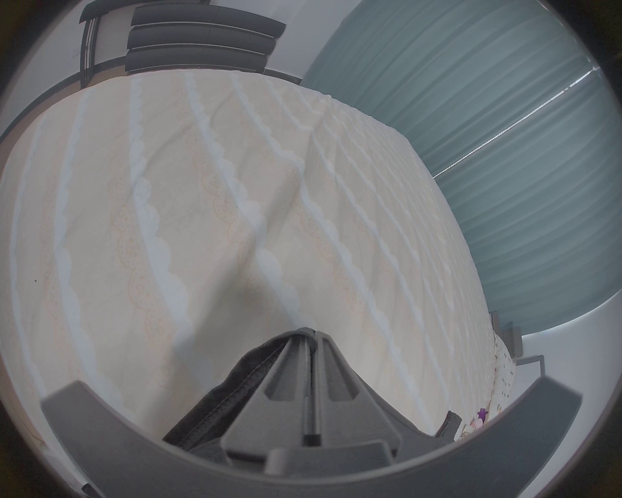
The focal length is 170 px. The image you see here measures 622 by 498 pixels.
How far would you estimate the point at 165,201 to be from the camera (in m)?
0.101

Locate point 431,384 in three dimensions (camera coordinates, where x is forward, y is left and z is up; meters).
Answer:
(0.186, -0.195, -0.218)

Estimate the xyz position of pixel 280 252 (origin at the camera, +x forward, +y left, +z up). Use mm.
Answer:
(137, 25, -3)

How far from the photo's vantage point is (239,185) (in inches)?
5.55

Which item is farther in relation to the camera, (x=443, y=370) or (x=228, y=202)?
(x=443, y=370)

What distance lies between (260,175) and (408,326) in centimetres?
25.6

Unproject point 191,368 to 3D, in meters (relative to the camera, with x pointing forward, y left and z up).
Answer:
(0.076, 0.073, -0.073)

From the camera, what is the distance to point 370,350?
0.150m

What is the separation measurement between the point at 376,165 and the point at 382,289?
0.275 m

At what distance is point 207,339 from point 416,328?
250 millimetres

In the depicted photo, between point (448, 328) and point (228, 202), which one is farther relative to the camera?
point (448, 328)

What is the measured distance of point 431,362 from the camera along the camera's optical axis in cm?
20.2

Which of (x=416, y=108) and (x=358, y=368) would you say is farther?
(x=416, y=108)

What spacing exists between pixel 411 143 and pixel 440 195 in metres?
0.662

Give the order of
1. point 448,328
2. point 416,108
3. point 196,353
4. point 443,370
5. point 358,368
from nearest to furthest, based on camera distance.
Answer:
1. point 196,353
2. point 358,368
3. point 443,370
4. point 448,328
5. point 416,108

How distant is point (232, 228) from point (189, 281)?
0.167 feet

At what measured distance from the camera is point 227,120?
0.531ft

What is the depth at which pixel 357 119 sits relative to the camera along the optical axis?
1.363 feet

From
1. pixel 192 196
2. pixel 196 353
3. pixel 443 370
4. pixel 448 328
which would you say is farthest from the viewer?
pixel 448 328

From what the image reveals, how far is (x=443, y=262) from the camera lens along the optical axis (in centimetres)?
34.8

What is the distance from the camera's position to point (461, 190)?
0.924 meters

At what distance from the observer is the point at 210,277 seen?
4.03 inches
